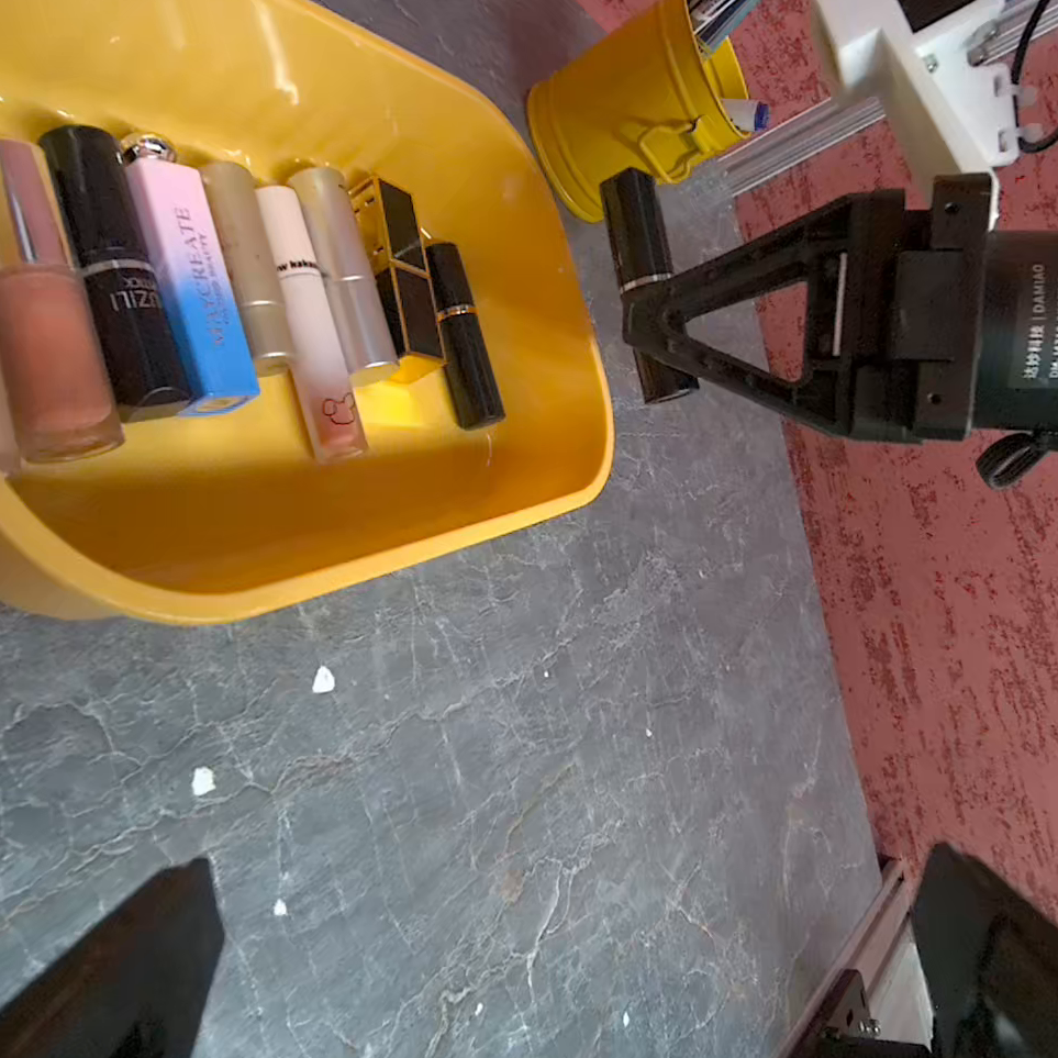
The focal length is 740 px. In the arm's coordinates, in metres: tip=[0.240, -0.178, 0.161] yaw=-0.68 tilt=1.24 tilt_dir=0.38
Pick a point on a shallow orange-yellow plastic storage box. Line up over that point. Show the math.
Shallow orange-yellow plastic storage box: pixel (15, 9)
Going straight down, the gripper lands at: (34, 903)
Error right in the picture ~ -0.077 m
Error up in the picture ~ 0.186 m
Picture right, in the arm's axes = (cos(yaw), sin(yaw)) = (cos(-0.68), sin(-0.68)) = (0.778, -0.629)
Picture up, in the arm's axes = (-sin(yaw), cos(yaw)) = (0.629, 0.778)
Move = error right * picture right + error up * picture up = -0.077 * (0.778, -0.629) + 0.186 * (0.629, 0.778) = (0.057, 0.193) m
Goal = tip + move = (0.240, -0.178) + (0.057, 0.193) = (0.297, 0.015) m
Distance to move = sqrt(0.057**2 + 0.193**2) = 0.201 m
Lined up already (within 0.02 m)? 0.201 >= 0.02, so no
